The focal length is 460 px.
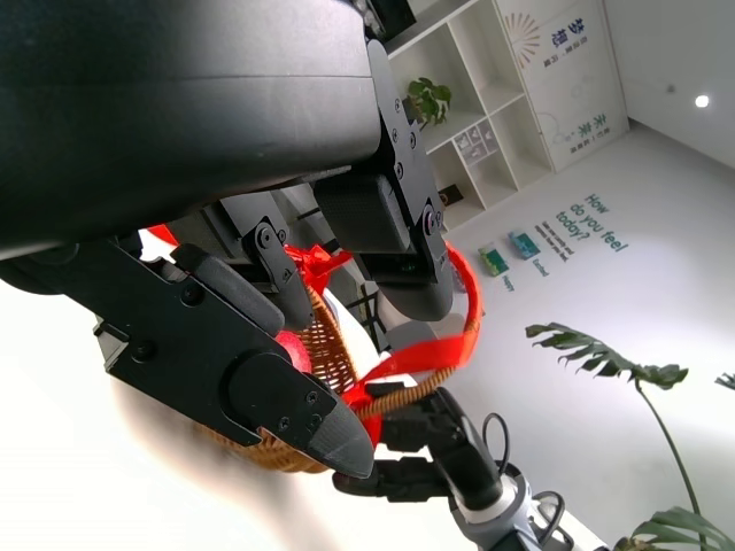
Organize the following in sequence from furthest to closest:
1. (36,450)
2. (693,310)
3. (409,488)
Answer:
1. (693,310)
2. (409,488)
3. (36,450)

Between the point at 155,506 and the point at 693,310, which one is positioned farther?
the point at 693,310

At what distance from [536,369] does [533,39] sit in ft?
8.24

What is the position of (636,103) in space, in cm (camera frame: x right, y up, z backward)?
(217.0, 141.9, -372.4)

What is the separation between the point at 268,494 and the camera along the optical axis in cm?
36.6

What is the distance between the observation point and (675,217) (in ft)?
10.35

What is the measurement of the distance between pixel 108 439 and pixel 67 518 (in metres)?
0.05

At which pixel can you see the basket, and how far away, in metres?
(327, 344), 0.437 metres

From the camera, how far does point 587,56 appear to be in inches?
142.94

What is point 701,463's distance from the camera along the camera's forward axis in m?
2.23

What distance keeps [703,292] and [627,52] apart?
1.98 metres

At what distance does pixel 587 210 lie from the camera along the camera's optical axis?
361.6 centimetres

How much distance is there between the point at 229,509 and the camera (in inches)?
12.51

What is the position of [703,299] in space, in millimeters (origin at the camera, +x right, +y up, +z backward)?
(1985, -142, -2716)

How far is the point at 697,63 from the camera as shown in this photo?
292.9 centimetres

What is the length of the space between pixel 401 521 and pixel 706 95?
360.8 centimetres

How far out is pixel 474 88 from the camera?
379.7 cm

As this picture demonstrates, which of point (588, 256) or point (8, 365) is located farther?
point (588, 256)
